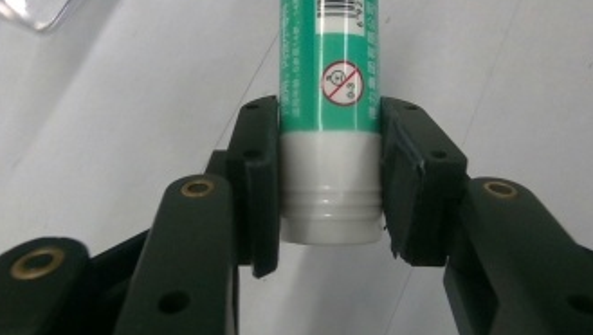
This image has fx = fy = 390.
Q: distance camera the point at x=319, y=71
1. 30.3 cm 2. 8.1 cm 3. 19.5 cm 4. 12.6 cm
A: 2
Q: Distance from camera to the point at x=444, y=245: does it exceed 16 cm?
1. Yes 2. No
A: 2
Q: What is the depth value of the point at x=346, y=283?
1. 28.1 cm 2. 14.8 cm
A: 2
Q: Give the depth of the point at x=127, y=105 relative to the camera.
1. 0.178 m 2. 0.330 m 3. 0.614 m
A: 1
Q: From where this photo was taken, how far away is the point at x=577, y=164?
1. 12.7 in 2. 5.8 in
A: 2
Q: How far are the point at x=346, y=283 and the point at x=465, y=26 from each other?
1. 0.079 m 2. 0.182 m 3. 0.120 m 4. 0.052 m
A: 3
